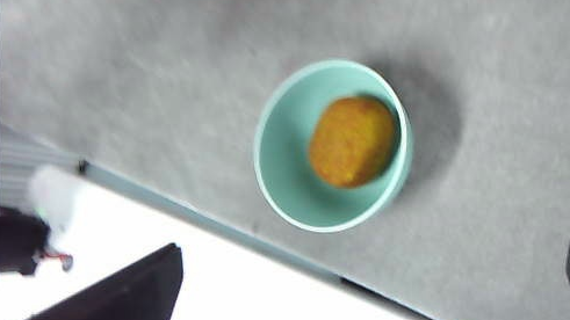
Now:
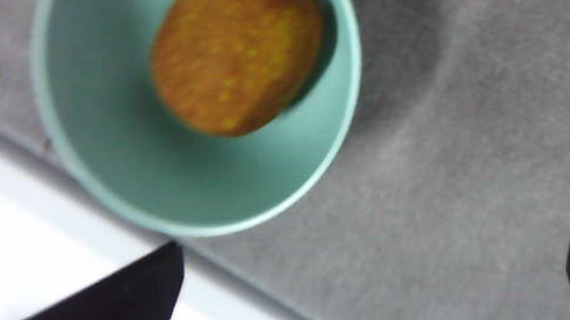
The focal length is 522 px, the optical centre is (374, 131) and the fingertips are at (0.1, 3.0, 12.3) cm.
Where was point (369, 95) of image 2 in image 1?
[427, 156]
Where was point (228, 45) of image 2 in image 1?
[344, 134]
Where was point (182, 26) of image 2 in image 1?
[322, 131]
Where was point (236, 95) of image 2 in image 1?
[350, 158]
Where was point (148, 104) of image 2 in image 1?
[306, 181]
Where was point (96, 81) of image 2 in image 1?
[283, 168]
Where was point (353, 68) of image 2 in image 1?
[410, 140]
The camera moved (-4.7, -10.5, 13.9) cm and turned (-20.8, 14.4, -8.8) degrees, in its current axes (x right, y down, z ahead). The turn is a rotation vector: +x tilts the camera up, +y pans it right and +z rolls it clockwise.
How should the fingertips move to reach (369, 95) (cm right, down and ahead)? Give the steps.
Match in image 1: (427, 156)
Lens distortion: small
With the camera's turn undone = (427, 156) rotated by (20.8, -14.4, 8.8) degrees = (304, -42)
Disparity in y = -42 - 95 = -137 px
Pixels from centre = -42 - 131 = -173 px
Depth = (focal length * move down - pixels from centre * move ahead) / disparity = (522 * (-10.5) - (-173) * 13.9) / (-137) = (-5481 - (-2404.7)) / (-137) = -3076.3 / (-137) = 22.5 cm
Right of the camera = (x - centre x) * depth / focal length = (369 - 374) * 22.5 / 522 = -0.2 cm
Down from the camera = (y - centre y) * depth / focal length = (95 - 131) * 22.5 / 522 = -1.6 cm
From the fingertips = (right, down, depth) - fingertips = (-0.2, -1.6, 22.5) - (0.1, 3.0, 12.3) = (-0.3, -4.6, 10.2) cm
Would closing now pinch that exact spot? no
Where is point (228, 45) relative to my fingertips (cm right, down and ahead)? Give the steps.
Match in image 1: (344, 134)
Lens distortion: small
With the camera's turn undone = (344, 134) rotated by (20.8, -14.4, 8.8) degrees = (215, -86)
Disparity in y = -86 - 45 = -131 px
Pixels from centre = -86 - 131 = -217 px
Depth = (focal length * move down - pixels from centre * move ahead) / disparity = (522 * (-10.5) - (-217) * 13.9) / (-131) = (-5481 - (-3016.3)) / (-131) = -2464.7 / (-131) = 18.8 cm
Right of the camera = (x - centre x) * depth / focal length = (228 - 374) * 18.8 / 522 = -5.3 cm
Down from the camera = (y - centre y) * depth / focal length = (45 - 131) * 18.8 / 522 = -3.1 cm
From the fingertips = (right, down, depth) - fingertips = (-5.3, -3.1, 18.8) - (0.1, 3.0, 12.3) = (-5.4, -6.1, 6.5) cm
Would closing now pinch that exact spot? no
